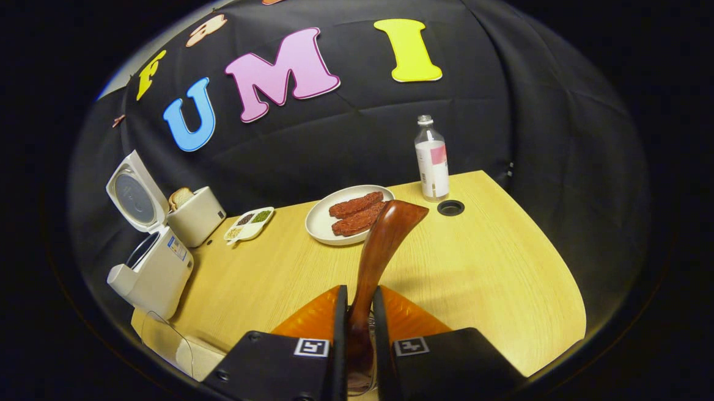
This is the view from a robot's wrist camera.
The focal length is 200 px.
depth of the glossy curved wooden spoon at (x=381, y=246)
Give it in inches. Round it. Somewhere near 4 inches.
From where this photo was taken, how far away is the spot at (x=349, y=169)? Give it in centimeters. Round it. Estimated at 62 centimeters.
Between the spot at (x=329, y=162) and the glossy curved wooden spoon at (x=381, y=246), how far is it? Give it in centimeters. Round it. That's roughly 53 centimeters.
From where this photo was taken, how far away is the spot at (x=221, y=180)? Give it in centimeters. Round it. It's 66 centimeters away.
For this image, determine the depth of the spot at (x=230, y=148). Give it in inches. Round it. About 23 inches from the camera.
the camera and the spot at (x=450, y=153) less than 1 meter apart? Yep.
